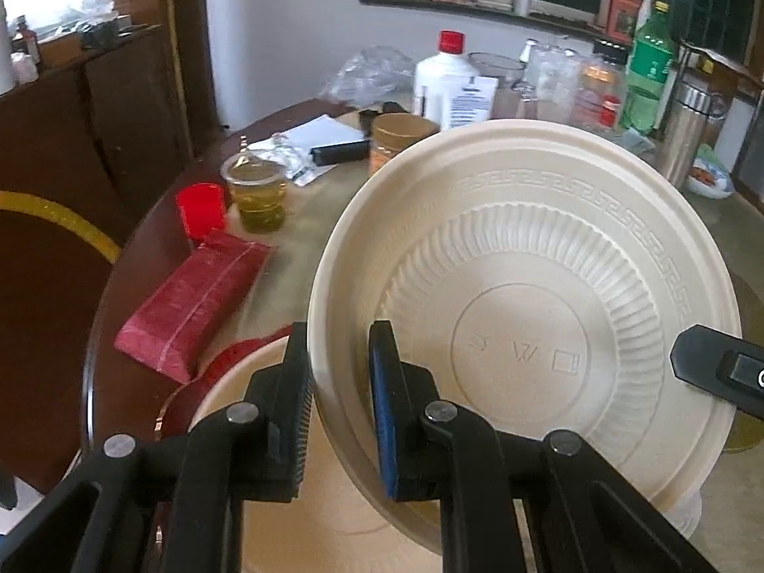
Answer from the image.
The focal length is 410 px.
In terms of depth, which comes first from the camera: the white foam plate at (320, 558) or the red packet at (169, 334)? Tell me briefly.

The white foam plate.

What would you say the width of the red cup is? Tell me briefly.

About 53 millimetres, judging by the image.

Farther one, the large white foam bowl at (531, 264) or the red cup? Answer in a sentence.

The red cup is further away.

